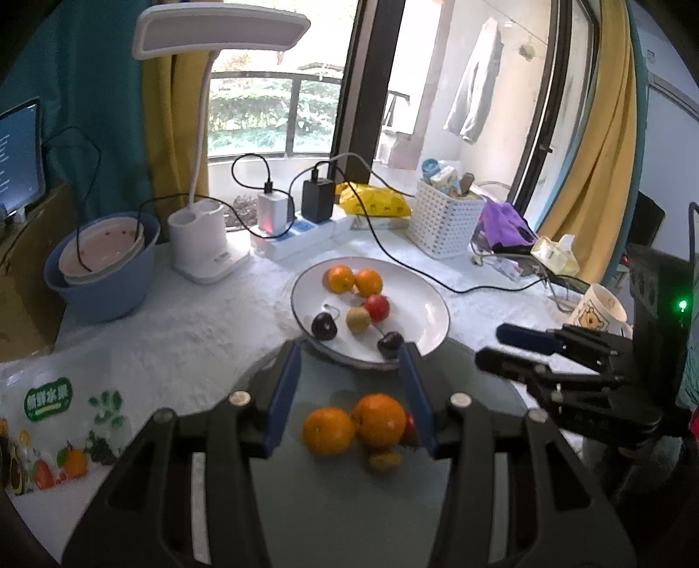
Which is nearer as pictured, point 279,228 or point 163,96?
point 163,96

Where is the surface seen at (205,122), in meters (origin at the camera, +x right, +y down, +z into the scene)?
(-0.187, -0.211, 0.269)

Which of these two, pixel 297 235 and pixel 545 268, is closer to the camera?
pixel 297 235

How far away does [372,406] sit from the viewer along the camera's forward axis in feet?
0.60

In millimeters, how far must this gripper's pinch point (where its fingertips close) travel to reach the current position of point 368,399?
83

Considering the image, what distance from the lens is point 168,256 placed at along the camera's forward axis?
337mm

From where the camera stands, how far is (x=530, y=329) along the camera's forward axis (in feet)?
0.57

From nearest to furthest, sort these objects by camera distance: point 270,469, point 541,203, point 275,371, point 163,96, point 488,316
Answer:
point 275,371 → point 270,469 → point 163,96 → point 488,316 → point 541,203

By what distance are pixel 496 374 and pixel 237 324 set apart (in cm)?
25.0

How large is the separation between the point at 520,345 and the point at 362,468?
0.16 m

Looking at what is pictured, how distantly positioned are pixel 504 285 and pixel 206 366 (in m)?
0.46

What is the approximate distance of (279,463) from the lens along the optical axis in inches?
6.56

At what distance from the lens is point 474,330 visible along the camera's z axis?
320 millimetres

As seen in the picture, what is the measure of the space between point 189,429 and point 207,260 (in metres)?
0.31

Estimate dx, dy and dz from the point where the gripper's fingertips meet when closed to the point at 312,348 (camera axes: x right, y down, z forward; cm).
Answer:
(-3.6, 3.2, 13.4)

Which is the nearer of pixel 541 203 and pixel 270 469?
pixel 270 469

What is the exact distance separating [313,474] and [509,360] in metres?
0.16

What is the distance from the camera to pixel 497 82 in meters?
1.01

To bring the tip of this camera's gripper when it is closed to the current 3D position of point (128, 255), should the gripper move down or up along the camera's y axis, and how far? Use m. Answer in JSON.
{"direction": "up", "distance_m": 0.062}

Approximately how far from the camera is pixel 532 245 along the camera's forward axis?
503 mm

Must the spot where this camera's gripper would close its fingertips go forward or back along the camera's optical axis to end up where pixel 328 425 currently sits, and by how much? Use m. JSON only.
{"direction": "forward", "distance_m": 0.040}

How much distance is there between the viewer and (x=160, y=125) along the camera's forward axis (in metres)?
0.23

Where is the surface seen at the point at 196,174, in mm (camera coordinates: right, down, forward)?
(-192, -137, 282)

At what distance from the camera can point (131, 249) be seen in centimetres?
20.6

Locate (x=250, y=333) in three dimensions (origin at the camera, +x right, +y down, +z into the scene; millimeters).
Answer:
(-102, 53, 267)

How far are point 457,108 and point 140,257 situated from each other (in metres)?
1.82

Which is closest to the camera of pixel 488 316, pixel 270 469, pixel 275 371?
pixel 275 371
